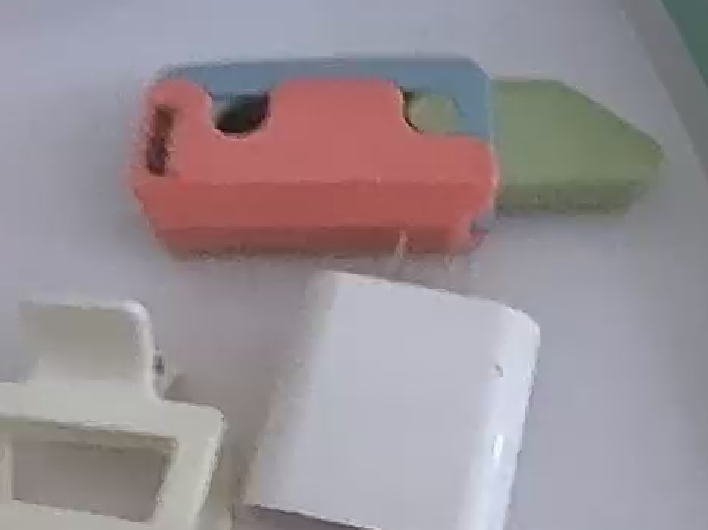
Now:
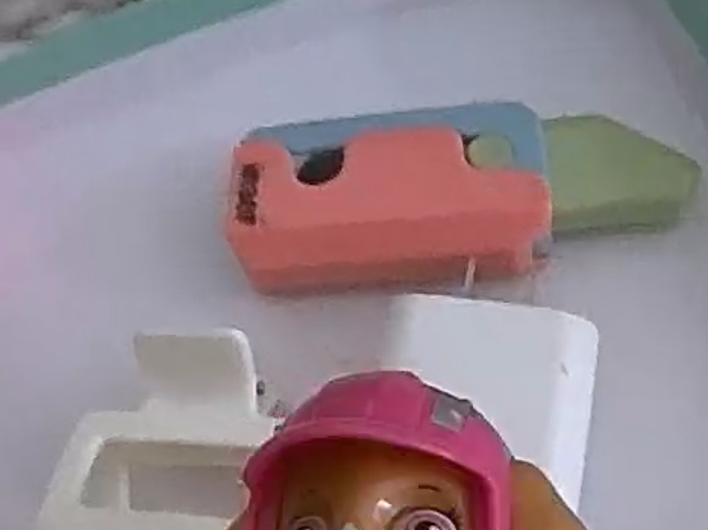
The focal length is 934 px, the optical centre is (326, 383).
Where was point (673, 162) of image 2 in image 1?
[633, 141]
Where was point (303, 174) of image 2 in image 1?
[223, 123]
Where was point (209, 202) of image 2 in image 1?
[117, 145]
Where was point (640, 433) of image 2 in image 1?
[574, 437]
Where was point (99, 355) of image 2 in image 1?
out of view
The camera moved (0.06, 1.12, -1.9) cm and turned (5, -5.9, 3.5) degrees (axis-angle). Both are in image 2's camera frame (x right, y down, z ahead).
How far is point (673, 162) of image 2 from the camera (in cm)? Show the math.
Same point in image 1: (633, 141)
Lens distortion: too large to triangulate
Estimated depth ≈ 19.5 cm
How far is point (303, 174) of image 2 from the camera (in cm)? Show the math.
Same point in image 1: (223, 123)
Lens distortion: too large to triangulate
Estimated depth ≈ 20.4 cm
